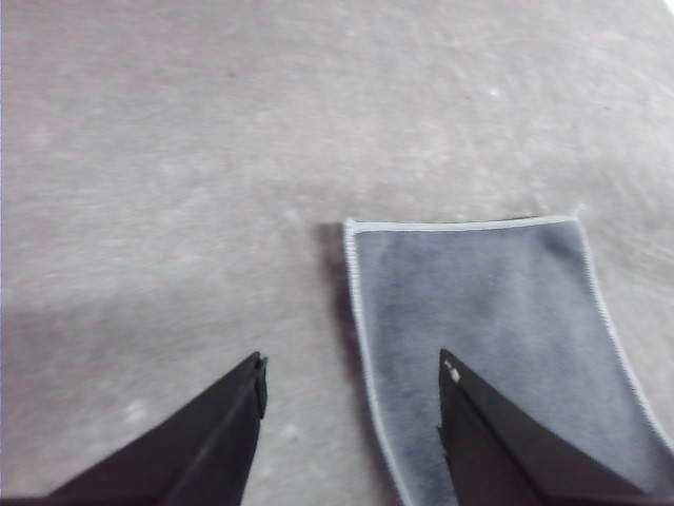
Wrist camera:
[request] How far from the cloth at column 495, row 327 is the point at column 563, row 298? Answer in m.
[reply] Somewhere around 0.087 m.
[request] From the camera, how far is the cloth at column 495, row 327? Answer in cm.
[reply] 35.2 cm, roughly.
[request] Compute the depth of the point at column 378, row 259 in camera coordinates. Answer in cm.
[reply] 33.3 cm from the camera.
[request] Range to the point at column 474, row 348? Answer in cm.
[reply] It's roughly 33.6 cm from the lens.
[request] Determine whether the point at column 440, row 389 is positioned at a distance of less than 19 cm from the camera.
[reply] Yes
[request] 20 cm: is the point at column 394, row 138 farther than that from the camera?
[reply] Yes
